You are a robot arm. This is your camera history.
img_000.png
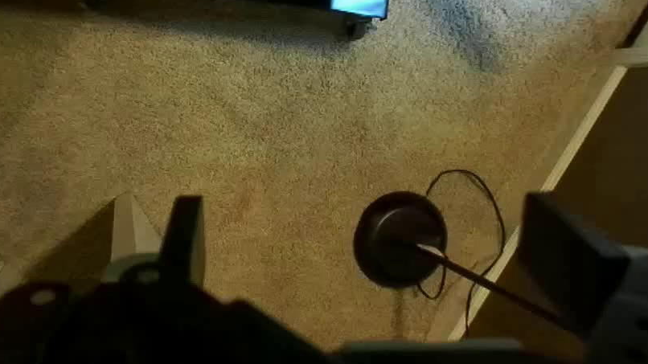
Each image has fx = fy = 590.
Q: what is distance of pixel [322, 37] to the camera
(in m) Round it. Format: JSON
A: {"value_m": 1.2}
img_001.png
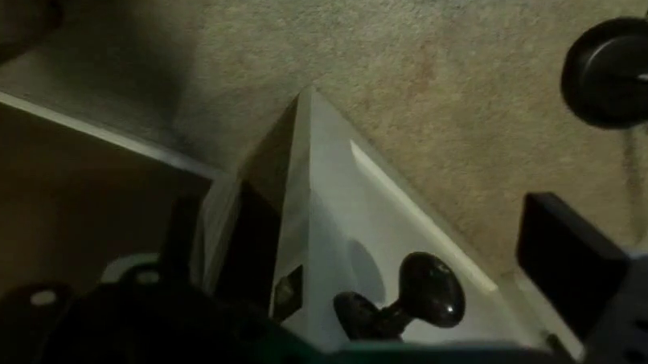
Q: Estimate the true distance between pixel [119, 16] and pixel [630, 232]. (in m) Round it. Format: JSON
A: {"value_m": 1.2}
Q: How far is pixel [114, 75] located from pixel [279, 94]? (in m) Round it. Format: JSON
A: {"value_m": 0.4}
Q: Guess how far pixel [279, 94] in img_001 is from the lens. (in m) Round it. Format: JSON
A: {"value_m": 1.2}
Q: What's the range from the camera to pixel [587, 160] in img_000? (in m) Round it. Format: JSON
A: {"value_m": 1.4}
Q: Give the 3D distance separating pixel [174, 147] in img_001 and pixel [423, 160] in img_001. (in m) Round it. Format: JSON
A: {"value_m": 0.5}
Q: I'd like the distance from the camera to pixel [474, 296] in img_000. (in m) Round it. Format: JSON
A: {"value_m": 1.4}
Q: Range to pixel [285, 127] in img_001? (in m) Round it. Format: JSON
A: {"value_m": 1.3}
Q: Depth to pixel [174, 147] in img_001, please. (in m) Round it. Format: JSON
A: {"value_m": 1.3}
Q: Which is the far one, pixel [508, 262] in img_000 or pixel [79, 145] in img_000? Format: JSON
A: {"value": "pixel [508, 262] in img_000"}
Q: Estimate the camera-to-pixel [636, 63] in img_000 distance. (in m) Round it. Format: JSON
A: {"value_m": 1.4}
